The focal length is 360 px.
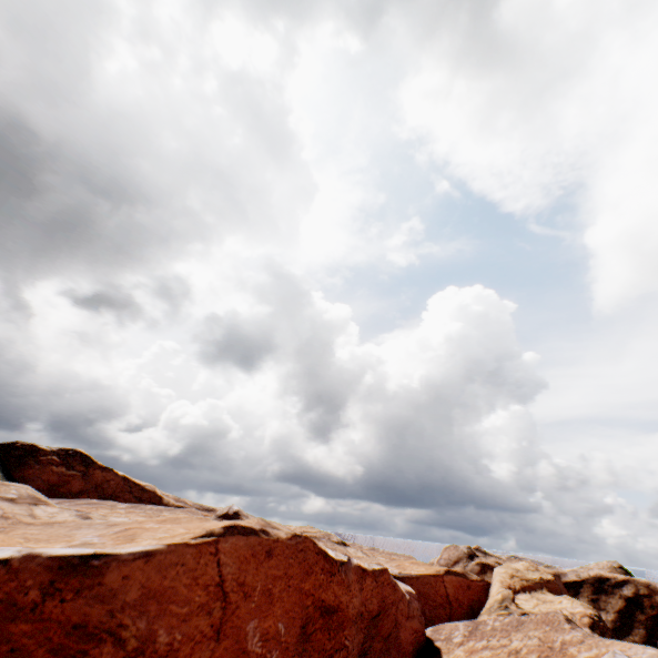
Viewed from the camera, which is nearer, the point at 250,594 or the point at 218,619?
the point at 218,619

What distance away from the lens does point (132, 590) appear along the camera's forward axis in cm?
1010

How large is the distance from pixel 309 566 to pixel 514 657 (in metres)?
14.2

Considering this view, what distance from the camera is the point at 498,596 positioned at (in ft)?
104

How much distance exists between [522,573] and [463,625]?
18070 mm

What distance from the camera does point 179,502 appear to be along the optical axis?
56.2 meters

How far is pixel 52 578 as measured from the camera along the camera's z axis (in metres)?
9.27

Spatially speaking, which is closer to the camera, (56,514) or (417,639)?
(56,514)

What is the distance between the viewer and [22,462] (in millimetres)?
46989

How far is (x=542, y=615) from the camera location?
21.7m

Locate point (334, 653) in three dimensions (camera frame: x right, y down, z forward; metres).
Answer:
(0.27, 15.41, 16.31)

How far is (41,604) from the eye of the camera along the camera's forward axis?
913cm

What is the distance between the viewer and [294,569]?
14.7 m

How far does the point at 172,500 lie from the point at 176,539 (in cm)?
5156

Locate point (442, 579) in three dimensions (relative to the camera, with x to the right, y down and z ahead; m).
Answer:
(11.15, 24.87, 34.17)

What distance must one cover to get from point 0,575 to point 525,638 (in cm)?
2591

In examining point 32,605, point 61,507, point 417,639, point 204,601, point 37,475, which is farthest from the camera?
point 37,475

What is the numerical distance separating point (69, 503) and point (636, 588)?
5961cm

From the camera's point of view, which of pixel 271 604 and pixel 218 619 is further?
pixel 271 604

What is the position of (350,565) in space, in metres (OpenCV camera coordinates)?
(1.12, 12.57, 18.36)

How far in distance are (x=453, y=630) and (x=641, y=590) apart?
28.4 m

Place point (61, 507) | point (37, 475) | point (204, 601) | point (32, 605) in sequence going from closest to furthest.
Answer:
point (32, 605), point (204, 601), point (61, 507), point (37, 475)

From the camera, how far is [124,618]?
9914mm
